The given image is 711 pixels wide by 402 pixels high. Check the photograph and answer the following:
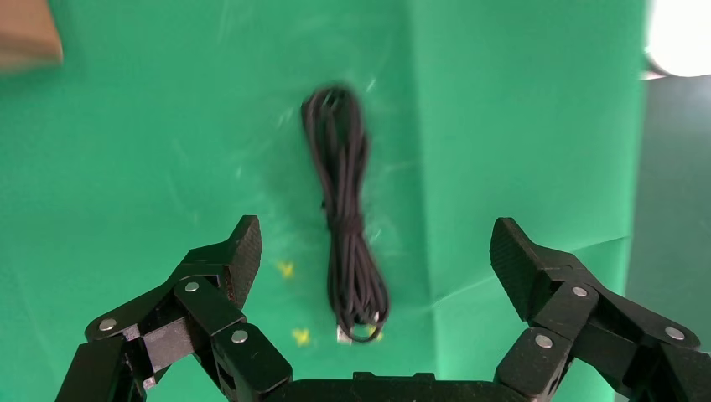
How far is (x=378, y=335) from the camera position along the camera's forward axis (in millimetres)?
301

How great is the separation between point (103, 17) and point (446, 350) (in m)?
0.353

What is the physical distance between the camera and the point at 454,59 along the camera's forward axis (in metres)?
0.245

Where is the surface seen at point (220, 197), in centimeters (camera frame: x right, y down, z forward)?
(-9.9, -0.6, 26.6)

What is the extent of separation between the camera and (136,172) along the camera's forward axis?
0.262m

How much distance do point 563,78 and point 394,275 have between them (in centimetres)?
18.6

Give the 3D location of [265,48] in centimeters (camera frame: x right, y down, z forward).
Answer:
(-6.1, -10.5, 24.2)

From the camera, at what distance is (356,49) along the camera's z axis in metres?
0.242

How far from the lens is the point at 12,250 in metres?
0.275

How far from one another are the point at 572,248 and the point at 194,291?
0.278 m

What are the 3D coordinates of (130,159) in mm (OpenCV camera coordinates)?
(-162, -33, 260)

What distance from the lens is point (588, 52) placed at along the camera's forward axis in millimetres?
245

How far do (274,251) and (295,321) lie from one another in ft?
0.206

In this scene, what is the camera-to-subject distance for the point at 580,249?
0.929 feet

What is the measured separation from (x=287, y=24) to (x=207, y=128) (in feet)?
0.293

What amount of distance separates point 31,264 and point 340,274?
0.238 meters

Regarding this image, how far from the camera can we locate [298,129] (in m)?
0.255

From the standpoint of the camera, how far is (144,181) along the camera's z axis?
26.3 centimetres
